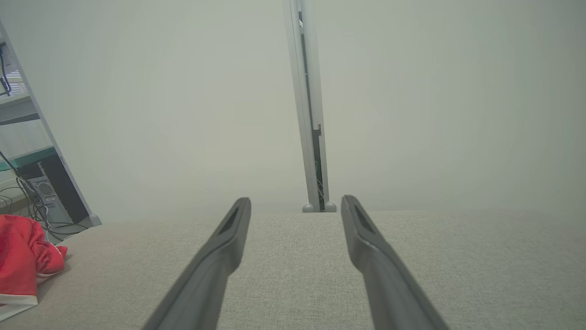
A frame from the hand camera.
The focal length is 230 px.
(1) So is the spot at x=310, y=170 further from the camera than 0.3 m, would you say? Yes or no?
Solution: Yes
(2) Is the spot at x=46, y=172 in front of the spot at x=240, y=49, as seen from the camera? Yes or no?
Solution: No
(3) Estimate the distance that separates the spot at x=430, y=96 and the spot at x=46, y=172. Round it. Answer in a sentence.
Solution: The actual distance between the spot at x=430, y=96 and the spot at x=46, y=172 is close to 1.87 m.
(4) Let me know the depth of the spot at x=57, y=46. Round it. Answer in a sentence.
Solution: The spot at x=57, y=46 lies at roughly 0.68 m from the camera.
